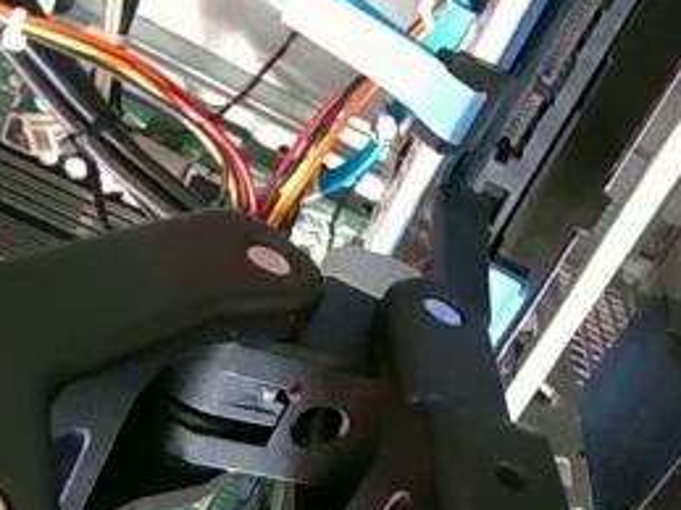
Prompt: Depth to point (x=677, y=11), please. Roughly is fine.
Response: 18 cm from the camera.

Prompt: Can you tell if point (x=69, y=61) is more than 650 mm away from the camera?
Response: No.

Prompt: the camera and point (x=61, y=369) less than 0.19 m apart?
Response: Yes.

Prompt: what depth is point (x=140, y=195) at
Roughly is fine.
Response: Roughly 29 cm from the viewpoint.

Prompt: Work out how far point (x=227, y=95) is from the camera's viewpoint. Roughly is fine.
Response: Around 36 cm.

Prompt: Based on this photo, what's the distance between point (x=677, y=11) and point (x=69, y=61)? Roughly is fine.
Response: The distance is about 16 cm.

